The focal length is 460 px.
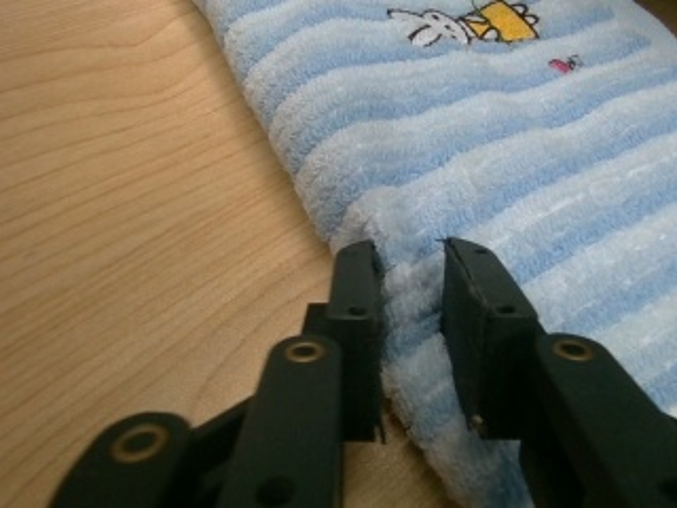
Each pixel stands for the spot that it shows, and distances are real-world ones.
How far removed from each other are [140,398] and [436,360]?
2.53 inches

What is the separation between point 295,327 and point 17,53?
0.427ft

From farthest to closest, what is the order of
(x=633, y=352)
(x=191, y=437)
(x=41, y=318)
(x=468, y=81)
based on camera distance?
(x=468, y=81) → (x=41, y=318) → (x=633, y=352) → (x=191, y=437)

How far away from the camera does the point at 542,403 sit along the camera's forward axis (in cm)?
6.4

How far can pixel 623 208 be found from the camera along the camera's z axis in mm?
119

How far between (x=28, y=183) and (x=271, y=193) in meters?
0.065

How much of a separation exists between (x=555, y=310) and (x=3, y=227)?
5.28 inches

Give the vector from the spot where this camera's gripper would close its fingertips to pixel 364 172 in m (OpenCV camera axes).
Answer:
(-0.009, -0.028, 0.002)

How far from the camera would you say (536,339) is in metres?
0.069

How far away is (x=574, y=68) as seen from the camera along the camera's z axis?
0.483 ft

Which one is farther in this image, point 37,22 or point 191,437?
point 37,22

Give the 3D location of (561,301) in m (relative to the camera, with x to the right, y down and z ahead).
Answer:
(0.047, 0.010, 0.093)

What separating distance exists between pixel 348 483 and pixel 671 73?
16.1 cm

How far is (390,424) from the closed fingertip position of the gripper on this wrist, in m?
0.035

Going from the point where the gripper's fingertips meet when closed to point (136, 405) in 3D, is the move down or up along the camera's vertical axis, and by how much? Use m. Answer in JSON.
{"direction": "down", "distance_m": 0.025}

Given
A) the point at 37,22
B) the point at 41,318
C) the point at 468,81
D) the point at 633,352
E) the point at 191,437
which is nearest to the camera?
the point at 191,437

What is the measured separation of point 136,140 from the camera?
13.8 centimetres

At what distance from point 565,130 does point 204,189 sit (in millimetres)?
106

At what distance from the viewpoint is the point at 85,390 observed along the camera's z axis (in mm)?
102

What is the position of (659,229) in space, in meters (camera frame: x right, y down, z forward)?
(0.086, -0.007, 0.117)

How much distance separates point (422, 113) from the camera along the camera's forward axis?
128 mm

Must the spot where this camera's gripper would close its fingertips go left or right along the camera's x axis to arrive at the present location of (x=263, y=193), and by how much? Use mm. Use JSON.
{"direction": "left", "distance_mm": 37}

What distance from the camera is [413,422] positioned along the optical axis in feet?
0.280

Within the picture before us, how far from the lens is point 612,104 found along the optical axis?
0.452 feet

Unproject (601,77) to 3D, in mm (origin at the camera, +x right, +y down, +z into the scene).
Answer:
(86, -58, 145)

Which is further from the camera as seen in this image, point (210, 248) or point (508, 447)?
point (210, 248)

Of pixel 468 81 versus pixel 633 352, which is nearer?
pixel 633 352
